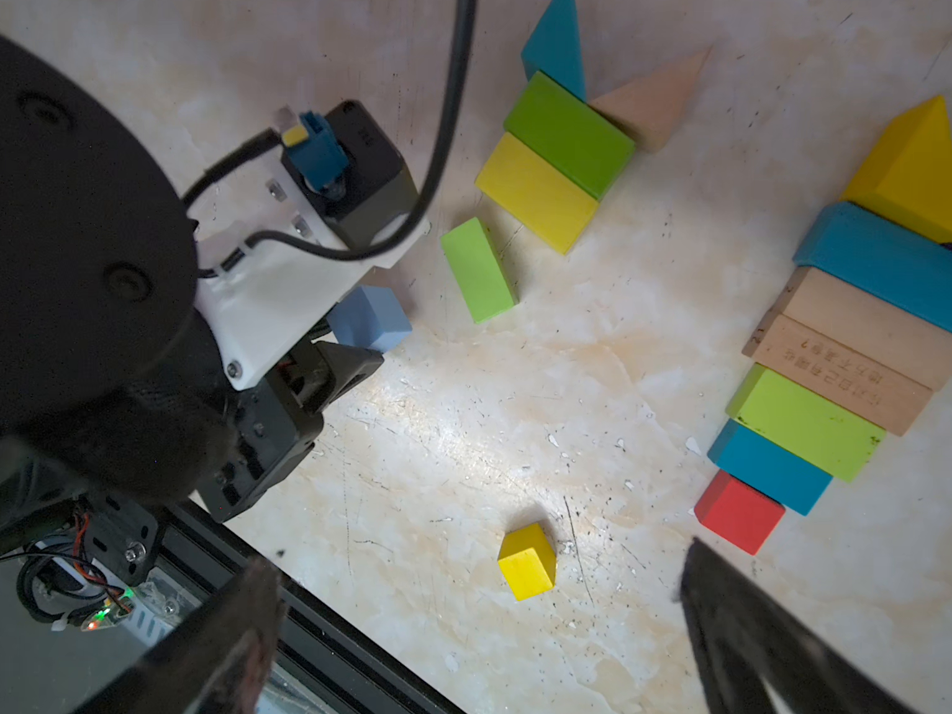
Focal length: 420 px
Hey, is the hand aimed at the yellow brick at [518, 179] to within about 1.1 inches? nope
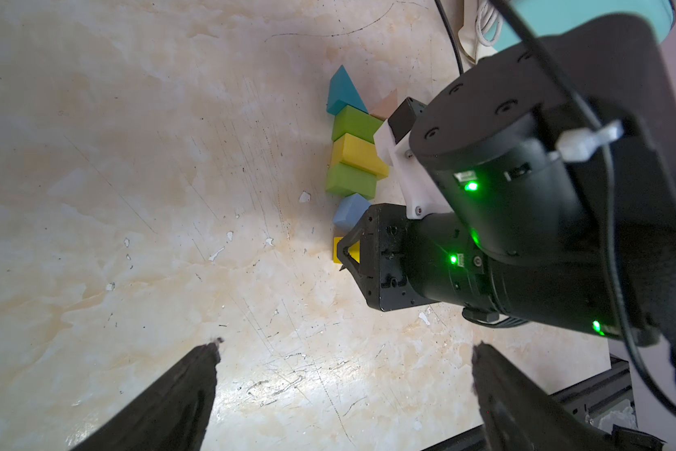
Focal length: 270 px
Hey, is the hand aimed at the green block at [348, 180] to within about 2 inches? yep
